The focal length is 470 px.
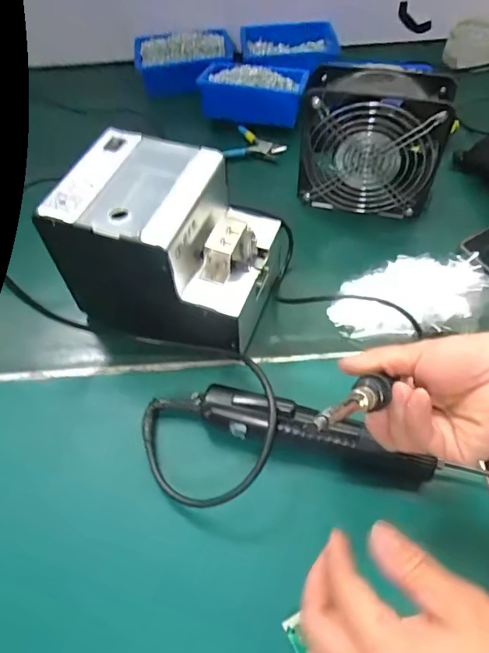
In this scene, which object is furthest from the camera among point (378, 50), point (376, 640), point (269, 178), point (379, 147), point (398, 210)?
point (378, 50)

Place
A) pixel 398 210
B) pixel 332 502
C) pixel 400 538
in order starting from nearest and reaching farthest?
1. pixel 400 538
2. pixel 332 502
3. pixel 398 210

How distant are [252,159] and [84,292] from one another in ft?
1.066

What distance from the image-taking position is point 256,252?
438mm

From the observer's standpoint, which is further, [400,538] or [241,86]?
[241,86]

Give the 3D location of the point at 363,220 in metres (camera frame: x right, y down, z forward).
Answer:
(0.146, -0.130, 0.575)

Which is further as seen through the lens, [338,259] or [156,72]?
[156,72]

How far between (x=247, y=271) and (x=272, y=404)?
12.5 centimetres

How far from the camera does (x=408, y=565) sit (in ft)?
0.754

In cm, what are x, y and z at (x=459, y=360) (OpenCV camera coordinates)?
(12.0, 1.9, 26.1)

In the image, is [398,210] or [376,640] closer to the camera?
[376,640]

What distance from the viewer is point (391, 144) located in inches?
19.44

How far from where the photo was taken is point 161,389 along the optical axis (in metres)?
0.466

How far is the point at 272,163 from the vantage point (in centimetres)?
64.9

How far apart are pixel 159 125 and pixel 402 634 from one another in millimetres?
725

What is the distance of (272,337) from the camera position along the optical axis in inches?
18.91

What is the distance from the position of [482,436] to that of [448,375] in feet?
0.120

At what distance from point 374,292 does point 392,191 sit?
127 mm

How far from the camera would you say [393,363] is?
28.0cm

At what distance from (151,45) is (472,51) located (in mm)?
521

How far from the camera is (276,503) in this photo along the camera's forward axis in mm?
385

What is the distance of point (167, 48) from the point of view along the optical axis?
723mm

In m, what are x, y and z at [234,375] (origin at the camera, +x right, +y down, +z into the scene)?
(-0.009, 0.047, 0.449)
